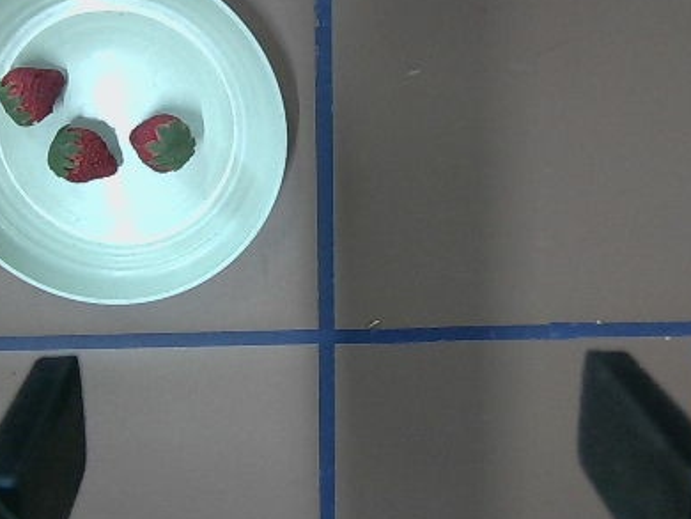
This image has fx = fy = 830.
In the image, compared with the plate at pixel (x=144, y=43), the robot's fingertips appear lower.
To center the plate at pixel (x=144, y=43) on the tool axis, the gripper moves 8.9 centimetres left and 4.4 centimetres up.
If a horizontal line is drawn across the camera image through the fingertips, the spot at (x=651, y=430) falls below it.
